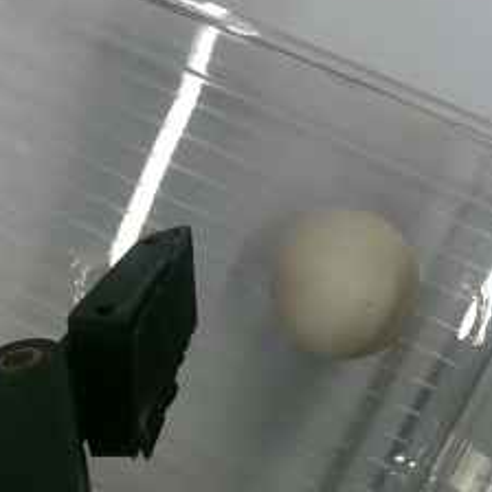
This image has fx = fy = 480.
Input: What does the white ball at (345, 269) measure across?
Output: It's about 4.6 centimetres across.
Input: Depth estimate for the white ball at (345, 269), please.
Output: Roughly 14.3 centimetres from the viewpoint.
